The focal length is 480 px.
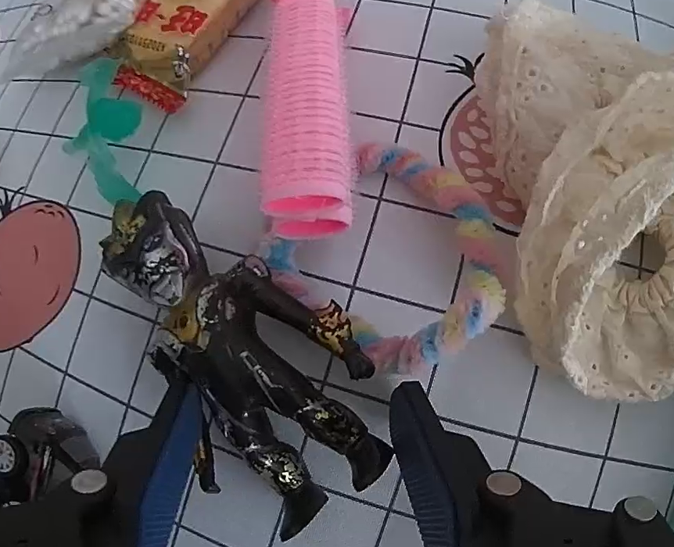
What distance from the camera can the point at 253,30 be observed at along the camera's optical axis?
0.571 ft

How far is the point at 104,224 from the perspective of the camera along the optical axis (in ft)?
0.524

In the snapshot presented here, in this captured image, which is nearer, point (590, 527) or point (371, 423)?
point (590, 527)

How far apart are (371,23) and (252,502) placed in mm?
172

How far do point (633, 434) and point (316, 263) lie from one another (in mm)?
111

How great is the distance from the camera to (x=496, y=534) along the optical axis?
6.8 cm

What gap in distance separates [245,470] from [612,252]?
113mm

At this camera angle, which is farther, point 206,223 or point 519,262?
point 206,223

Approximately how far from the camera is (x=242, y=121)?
16.2cm

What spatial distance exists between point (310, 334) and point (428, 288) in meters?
0.037

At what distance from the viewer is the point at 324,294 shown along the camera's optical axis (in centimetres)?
14.0

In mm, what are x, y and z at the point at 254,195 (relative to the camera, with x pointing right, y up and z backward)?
(-27, 25, -154)

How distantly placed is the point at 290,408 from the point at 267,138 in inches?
2.72

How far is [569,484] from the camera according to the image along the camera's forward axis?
117mm

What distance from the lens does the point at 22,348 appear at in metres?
0.151

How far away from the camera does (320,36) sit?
5.11 inches

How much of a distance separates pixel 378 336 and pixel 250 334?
36mm

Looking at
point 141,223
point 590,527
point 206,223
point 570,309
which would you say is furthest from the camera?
point 206,223

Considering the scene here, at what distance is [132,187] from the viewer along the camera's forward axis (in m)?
0.150

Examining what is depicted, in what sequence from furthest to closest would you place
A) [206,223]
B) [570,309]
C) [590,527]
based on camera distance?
1. [206,223]
2. [570,309]
3. [590,527]

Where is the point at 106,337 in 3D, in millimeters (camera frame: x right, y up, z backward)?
(-77, -22, -147)

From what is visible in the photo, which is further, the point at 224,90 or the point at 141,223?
the point at 224,90

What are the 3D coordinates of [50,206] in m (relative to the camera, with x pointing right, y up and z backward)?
(-0.114, 0.027, -0.166)
